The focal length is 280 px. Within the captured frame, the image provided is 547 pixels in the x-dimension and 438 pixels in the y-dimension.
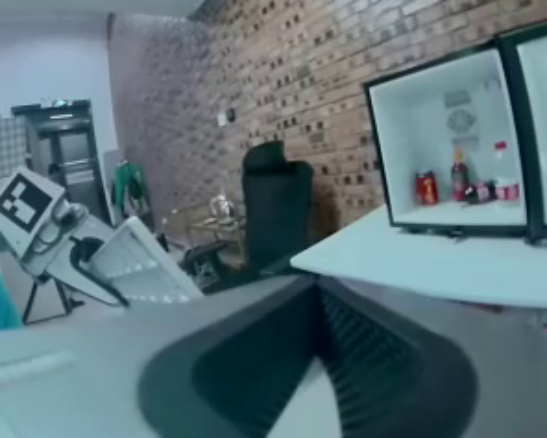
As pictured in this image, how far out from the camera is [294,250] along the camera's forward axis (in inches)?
54.55

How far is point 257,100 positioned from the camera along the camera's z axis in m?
1.681

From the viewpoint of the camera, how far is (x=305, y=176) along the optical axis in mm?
1323

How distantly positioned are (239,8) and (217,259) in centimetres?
162.9

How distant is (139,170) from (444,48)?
5209 mm

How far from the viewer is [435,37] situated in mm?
748

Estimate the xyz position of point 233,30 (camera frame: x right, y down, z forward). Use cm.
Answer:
(-32.4, -129.6, 166.7)

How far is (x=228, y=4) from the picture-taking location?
1.635m

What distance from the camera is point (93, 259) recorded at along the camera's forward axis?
337mm

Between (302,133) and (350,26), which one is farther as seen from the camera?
(302,133)

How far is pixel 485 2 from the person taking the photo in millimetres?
561

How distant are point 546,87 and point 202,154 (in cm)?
255.7

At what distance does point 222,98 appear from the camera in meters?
2.022

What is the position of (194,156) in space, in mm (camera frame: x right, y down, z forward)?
(-794, -599, 2721)

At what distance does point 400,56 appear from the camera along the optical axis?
880mm

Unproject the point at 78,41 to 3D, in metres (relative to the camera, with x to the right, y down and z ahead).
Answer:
(-3.738, -2.948, 3.990)

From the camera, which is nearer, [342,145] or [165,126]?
[342,145]

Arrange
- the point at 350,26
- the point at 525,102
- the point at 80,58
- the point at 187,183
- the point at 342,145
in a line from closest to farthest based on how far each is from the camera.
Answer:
1. the point at 525,102
2. the point at 350,26
3. the point at 342,145
4. the point at 187,183
5. the point at 80,58

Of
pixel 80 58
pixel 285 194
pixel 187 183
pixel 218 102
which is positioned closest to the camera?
pixel 285 194

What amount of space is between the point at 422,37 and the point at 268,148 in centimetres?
89.5

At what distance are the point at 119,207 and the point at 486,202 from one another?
5400mm

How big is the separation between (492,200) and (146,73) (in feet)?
14.111

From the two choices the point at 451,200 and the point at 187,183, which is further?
the point at 187,183
